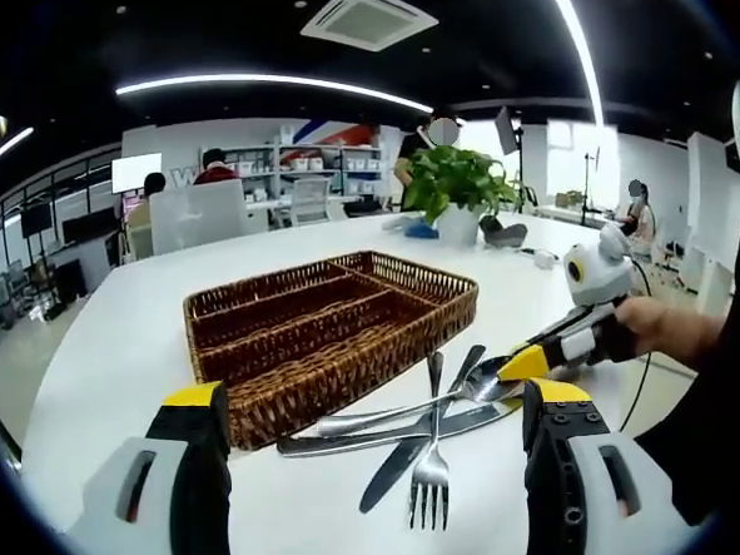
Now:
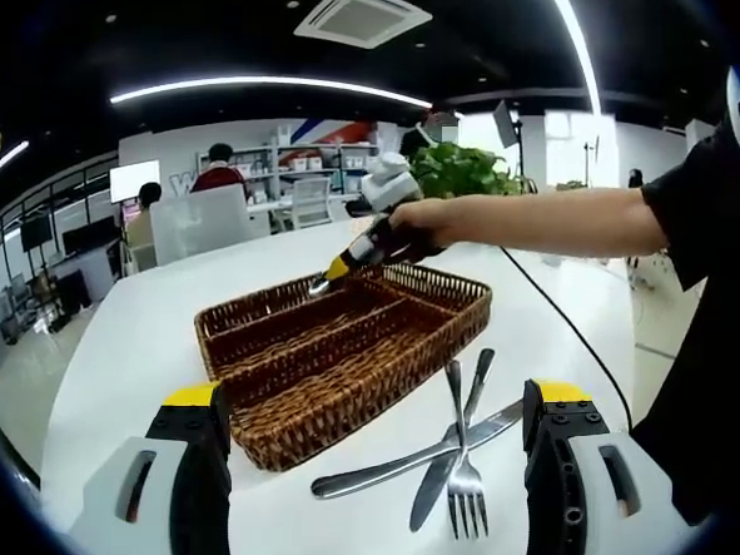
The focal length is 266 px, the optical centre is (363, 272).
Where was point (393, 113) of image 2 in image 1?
[396, 117]
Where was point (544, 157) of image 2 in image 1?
[544, 166]
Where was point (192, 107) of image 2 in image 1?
[196, 102]
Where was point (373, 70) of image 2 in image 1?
[378, 73]
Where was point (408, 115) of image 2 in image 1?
[411, 120]
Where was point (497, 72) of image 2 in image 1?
[501, 79]
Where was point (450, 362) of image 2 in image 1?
[432, 354]
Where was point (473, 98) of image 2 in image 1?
[476, 105]
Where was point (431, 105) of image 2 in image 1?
[433, 110]
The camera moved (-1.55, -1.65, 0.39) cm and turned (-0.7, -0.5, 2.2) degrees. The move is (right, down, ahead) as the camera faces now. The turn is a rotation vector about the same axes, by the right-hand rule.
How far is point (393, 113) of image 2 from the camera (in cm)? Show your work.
Match in image 1: (396, 117)
Lens distortion: too large to triangulate
Depth ≈ 479.8 cm
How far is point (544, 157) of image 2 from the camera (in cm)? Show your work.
Match in image 1: (544, 166)
Lens distortion: too large to triangulate
Depth ≈ 340.6 cm
